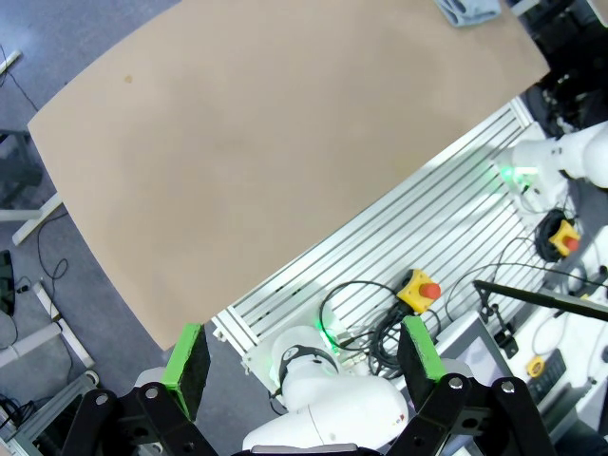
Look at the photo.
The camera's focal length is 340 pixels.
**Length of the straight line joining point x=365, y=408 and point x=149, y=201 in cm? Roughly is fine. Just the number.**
52

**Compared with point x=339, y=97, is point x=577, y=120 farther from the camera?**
Yes

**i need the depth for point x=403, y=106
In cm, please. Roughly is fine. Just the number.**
66

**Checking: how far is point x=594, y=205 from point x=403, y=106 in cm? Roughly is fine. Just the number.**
83

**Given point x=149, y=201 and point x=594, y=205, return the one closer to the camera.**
point x=149, y=201

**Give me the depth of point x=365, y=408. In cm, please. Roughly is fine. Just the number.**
42

